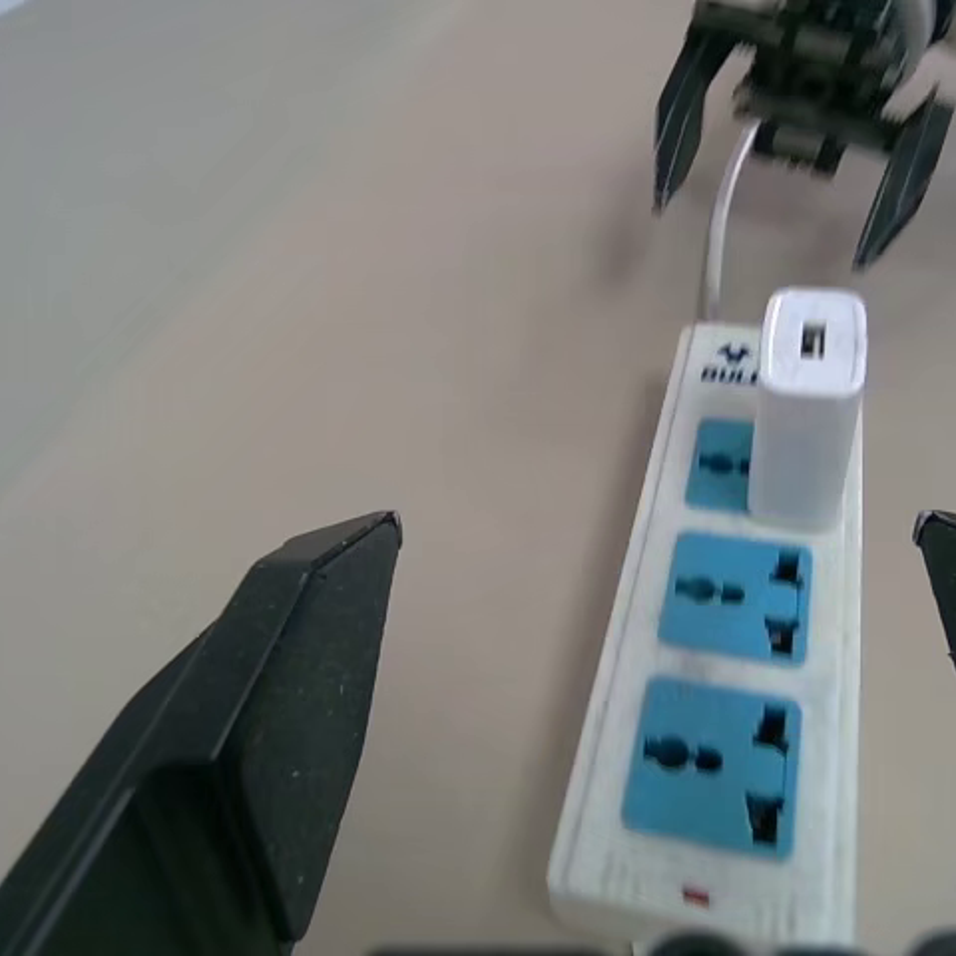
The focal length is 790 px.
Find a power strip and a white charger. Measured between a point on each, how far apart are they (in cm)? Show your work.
Power strip: pixel (654, 857), depth ≈ 16.1 cm
White charger: pixel (813, 347), depth ≈ 19.1 cm
Offset in the image plane ≈ 11.8 cm
Depth offset = 19.1 - 16.1 = 3.0 cm
Straight-line distance = √(offset in the image plane² + depth offset²) = √(11.8² + 3.0²) = 12.2 cm
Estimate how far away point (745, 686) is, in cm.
18.1
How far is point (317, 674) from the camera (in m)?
0.074
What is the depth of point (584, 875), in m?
0.161
